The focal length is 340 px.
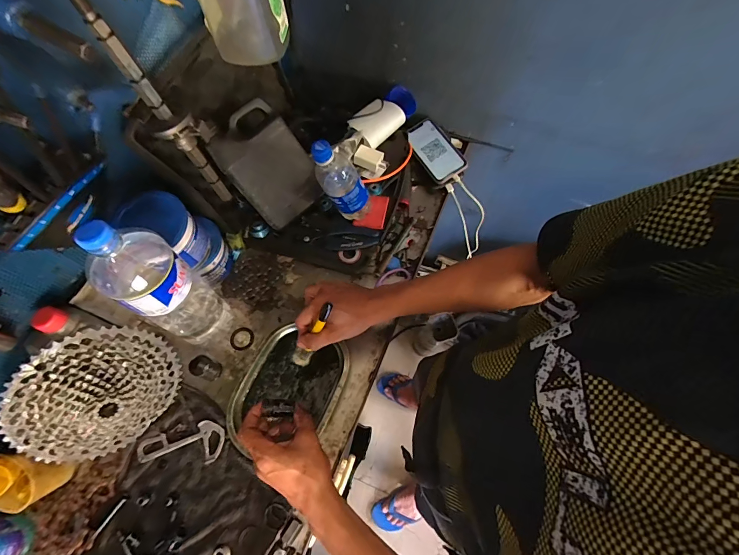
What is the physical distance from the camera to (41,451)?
0.448 metres

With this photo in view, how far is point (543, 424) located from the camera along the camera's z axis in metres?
0.263

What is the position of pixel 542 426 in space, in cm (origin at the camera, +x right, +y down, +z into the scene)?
(13.2, 11.4, 26.5)

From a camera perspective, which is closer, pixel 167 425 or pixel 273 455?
pixel 273 455

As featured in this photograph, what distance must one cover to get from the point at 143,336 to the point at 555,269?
1.809 feet

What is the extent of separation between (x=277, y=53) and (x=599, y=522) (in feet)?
1.304

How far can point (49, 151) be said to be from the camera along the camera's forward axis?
0.339 meters

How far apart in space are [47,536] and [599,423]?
0.690 meters

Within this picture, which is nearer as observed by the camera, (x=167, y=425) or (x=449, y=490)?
(x=449, y=490)

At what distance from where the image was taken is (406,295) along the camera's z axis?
48.4 centimetres

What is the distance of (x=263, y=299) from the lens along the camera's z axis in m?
0.642

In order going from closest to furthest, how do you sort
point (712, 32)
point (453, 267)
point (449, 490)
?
1. point (449, 490)
2. point (453, 267)
3. point (712, 32)

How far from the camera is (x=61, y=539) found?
1.535 feet

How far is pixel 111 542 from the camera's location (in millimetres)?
480

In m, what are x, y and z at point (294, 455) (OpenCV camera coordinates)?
(-0.089, 0.212, 0.412)

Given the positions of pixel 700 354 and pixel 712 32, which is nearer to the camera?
pixel 700 354

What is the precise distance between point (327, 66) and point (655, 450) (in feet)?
2.947

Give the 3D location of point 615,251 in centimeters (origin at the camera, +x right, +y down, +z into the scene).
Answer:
(18.4, -2.0, 25.8)

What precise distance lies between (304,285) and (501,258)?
0.356 m

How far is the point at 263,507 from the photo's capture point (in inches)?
19.59

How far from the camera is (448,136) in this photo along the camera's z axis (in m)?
0.769

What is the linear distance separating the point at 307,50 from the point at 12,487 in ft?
3.000

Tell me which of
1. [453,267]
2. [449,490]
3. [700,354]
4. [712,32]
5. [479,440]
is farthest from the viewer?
[712,32]
